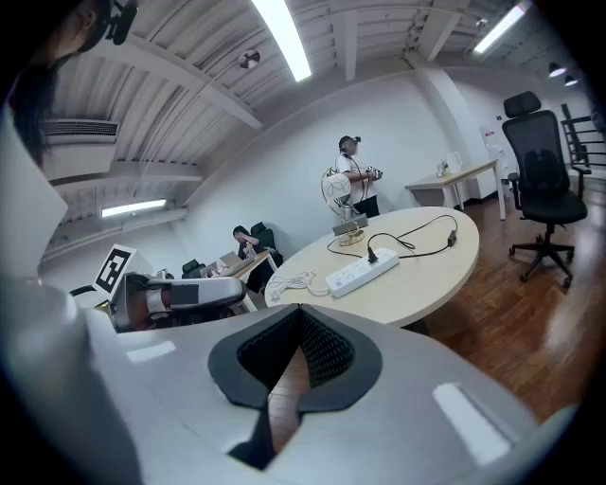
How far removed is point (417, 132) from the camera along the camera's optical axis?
157.3 centimetres

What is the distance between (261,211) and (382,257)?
2.377m

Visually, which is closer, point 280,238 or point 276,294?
point 276,294

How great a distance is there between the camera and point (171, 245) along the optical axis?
3023 mm

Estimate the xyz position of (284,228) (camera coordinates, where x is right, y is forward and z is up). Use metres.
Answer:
(-0.314, 2.454, 0.167)

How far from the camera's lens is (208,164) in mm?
2510

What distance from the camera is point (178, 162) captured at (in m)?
2.066

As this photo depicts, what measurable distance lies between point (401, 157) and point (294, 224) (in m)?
2.026

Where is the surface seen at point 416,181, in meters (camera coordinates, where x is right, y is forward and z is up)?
(1.757, 1.787, 0.883)

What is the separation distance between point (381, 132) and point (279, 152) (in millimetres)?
1661

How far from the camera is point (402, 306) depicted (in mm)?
231

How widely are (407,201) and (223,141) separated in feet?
11.452

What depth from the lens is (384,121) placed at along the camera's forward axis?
65.88 inches

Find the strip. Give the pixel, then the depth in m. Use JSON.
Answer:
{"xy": [360, 270], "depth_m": 0.379}

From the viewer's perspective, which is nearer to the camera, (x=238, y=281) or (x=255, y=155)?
(x=238, y=281)

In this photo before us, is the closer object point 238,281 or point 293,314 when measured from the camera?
point 293,314

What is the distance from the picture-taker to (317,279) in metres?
0.504

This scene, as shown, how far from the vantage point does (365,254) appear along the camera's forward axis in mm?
522
